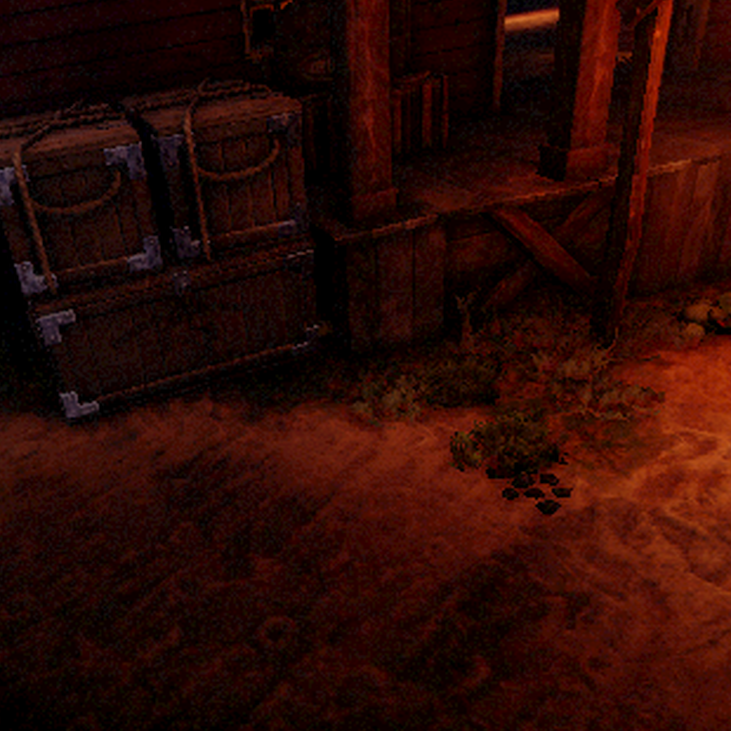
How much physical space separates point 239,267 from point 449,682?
3380 millimetres

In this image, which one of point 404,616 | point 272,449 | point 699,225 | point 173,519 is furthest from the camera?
point 699,225

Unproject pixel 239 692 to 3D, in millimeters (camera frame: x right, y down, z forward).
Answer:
(-539, 1412, 3028)

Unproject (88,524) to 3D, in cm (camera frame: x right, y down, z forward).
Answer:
(-164, 94, 417)

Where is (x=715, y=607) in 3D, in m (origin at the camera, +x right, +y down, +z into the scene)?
(1.51, 1.09, 3.49)

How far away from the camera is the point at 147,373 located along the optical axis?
5442 millimetres

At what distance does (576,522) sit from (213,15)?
5703 millimetres

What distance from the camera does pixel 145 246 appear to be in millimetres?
5198

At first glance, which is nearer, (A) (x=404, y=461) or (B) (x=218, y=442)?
(A) (x=404, y=461)

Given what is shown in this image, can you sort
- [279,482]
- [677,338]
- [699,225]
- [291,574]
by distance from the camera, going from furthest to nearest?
[699,225], [677,338], [279,482], [291,574]

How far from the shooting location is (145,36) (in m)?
7.17

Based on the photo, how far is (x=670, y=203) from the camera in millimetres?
6469

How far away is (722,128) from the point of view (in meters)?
7.14

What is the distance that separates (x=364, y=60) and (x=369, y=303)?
1552mm

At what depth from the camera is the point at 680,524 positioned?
13.2 feet

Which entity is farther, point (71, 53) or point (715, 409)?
point (71, 53)

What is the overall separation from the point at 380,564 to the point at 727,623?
151cm

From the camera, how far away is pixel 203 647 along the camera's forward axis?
3.27m

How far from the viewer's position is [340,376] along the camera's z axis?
5.72m

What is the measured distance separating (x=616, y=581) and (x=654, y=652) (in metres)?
0.45

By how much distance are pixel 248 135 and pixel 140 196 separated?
32.4 inches

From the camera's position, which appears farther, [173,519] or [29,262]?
[29,262]

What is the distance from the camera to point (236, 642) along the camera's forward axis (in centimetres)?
329
